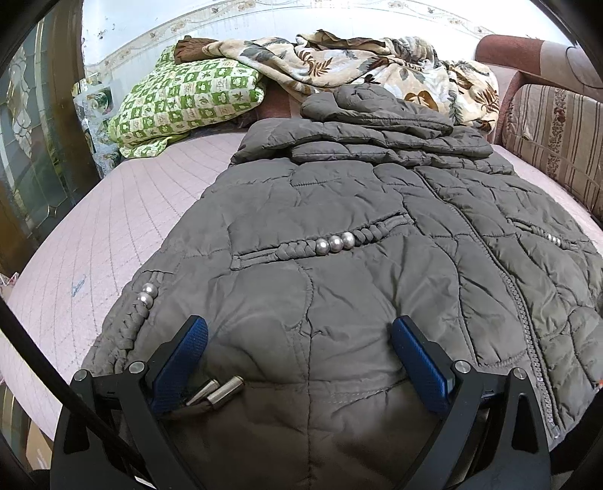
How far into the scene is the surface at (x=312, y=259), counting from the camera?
about 5.9 inches
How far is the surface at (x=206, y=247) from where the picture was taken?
about 6.4 inches
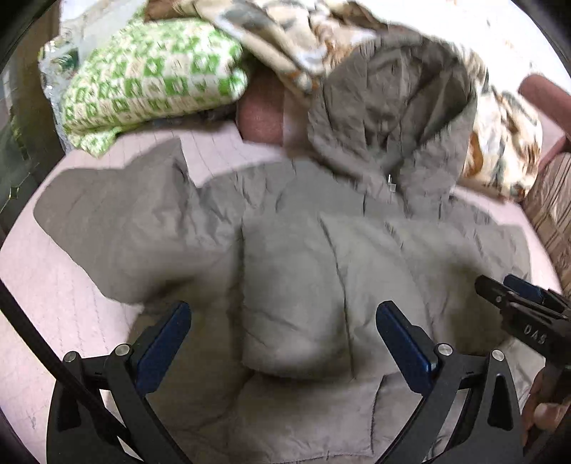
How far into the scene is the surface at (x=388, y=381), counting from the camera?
about 4.9 inches
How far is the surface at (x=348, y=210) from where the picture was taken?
about 9.2 inches
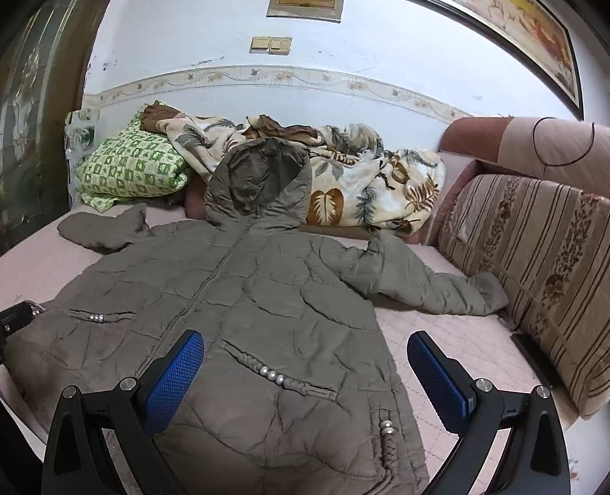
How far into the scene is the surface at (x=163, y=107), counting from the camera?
about 29.5 inches
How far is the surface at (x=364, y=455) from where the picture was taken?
about 6.0 inches
